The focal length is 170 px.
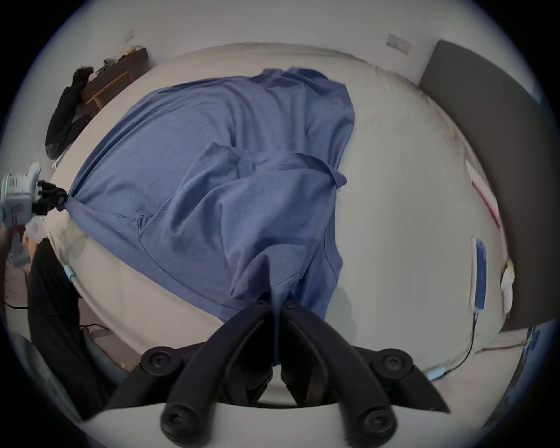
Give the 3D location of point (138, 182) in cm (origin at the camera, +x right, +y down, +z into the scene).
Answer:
(-23.8, -7.1, 20.6)

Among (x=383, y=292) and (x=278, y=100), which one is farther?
(x=278, y=100)

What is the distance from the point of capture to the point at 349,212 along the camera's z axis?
18.5cm

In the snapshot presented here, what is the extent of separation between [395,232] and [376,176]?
0.276ft

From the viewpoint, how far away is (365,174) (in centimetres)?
20.5

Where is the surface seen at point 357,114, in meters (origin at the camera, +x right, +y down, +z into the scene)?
(0.159, -0.227, 0.269)

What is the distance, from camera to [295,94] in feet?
0.872

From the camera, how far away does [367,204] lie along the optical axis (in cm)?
18.8

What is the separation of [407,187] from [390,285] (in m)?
0.155

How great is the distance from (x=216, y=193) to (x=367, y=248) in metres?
0.179

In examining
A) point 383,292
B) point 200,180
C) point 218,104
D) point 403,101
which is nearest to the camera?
point 383,292

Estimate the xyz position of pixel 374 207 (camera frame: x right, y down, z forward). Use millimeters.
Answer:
(120, -21, 187)

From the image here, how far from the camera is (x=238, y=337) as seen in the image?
2.41 inches

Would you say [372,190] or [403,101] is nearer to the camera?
[372,190]

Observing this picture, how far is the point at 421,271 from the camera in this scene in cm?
15.6

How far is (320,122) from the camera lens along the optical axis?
9.51 inches

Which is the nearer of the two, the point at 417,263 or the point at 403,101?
the point at 417,263

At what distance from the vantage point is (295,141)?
223mm

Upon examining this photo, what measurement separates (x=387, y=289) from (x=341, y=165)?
6.64 inches

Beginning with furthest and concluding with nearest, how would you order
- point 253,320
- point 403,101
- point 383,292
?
point 403,101 > point 383,292 > point 253,320

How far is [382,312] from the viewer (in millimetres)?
144

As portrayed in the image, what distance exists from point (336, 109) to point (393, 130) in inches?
5.18

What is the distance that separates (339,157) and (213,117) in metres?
0.229
